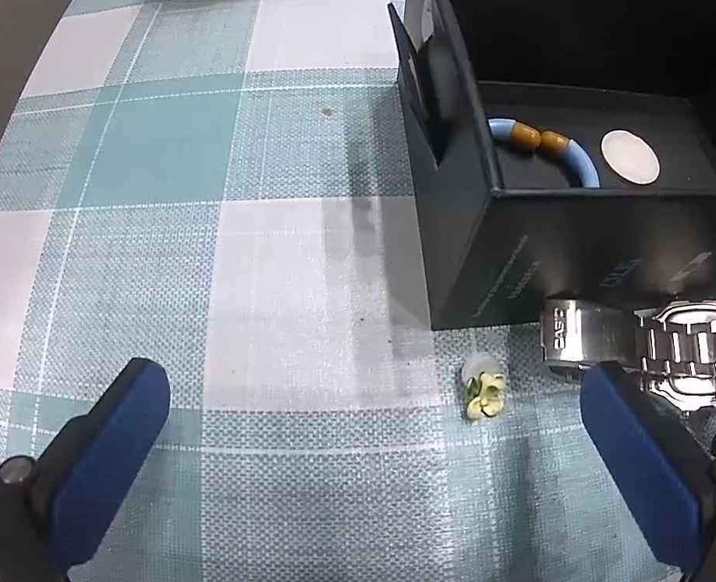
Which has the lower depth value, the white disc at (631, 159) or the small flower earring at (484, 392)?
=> small flower earring
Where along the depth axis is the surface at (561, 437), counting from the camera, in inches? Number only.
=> 5.3
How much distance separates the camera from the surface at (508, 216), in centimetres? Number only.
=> 9.1
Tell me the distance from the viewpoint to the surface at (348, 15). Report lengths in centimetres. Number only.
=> 21.8
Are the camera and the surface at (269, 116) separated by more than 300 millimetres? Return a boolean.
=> false
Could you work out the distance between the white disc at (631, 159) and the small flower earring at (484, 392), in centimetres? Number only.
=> 12.4
